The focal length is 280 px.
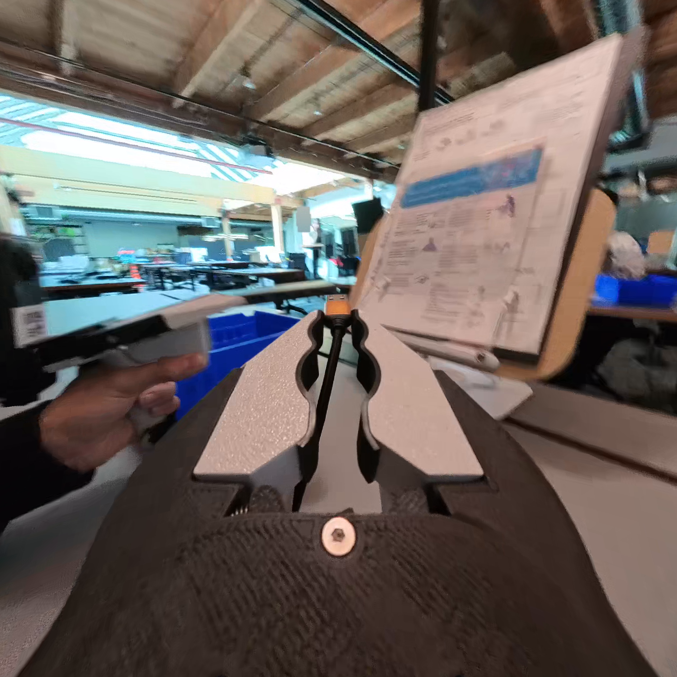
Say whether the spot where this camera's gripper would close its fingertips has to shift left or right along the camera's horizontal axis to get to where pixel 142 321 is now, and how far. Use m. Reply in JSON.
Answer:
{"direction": "left", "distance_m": 0.146}

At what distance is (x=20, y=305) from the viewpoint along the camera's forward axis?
0.209 m

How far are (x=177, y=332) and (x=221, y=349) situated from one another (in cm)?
15.0

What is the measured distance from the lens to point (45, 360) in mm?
205

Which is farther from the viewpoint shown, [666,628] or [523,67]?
[523,67]

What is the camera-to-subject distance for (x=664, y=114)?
460.8 cm

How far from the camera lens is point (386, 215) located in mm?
528

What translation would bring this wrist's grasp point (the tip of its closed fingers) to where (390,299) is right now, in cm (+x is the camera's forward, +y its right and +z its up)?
(31.1, 8.4, 5.0)

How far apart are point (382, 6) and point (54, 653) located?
4.620 metres

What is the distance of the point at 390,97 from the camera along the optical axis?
4.424 m

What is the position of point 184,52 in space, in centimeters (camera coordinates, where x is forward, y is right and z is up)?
(363.3, -196.4, 366.0)

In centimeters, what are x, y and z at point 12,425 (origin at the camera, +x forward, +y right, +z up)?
(20.5, -23.5, -6.3)

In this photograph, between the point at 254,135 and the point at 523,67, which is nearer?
the point at 523,67

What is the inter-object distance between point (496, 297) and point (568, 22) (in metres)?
4.037

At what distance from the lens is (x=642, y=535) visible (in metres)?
0.230

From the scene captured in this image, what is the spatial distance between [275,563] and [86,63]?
6.152m

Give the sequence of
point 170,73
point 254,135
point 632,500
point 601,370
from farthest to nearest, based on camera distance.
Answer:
point 254,135, point 170,73, point 601,370, point 632,500

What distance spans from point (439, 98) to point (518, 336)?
16.810 ft

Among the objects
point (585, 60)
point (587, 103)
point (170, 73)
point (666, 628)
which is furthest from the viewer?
point (170, 73)

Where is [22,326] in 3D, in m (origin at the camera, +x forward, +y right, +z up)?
(0.210, -0.234, 0.009)

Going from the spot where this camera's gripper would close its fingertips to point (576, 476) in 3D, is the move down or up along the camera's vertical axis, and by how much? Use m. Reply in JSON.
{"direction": "down", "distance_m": 0.157}

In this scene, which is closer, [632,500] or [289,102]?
[632,500]

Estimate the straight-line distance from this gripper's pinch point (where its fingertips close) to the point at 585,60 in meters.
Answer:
0.541

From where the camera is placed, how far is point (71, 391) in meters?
0.215

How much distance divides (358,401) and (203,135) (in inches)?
242.39

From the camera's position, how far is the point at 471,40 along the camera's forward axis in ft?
11.428

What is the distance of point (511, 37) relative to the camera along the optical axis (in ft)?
8.173
